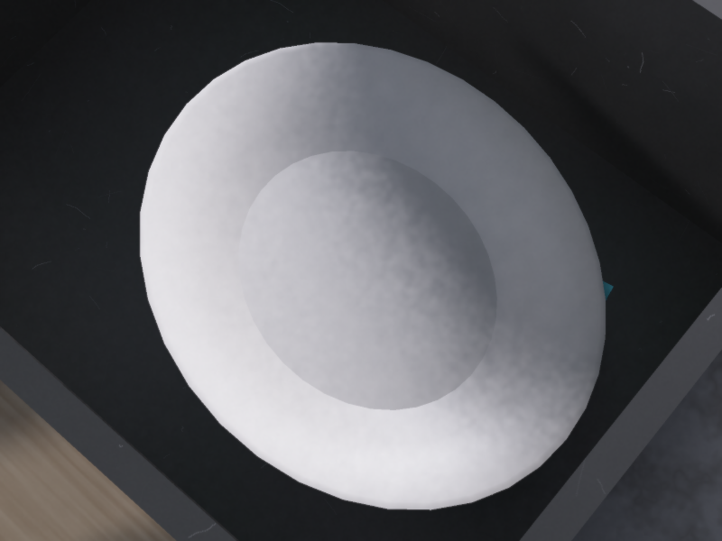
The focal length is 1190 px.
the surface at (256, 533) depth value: 57.5cm.
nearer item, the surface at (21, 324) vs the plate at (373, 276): The plate at (373, 276).
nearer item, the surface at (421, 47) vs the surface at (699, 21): The surface at (699, 21).
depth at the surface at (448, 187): 55.4cm.
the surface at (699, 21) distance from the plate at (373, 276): 17.2cm.
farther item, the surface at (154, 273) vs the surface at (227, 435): The surface at (227, 435).
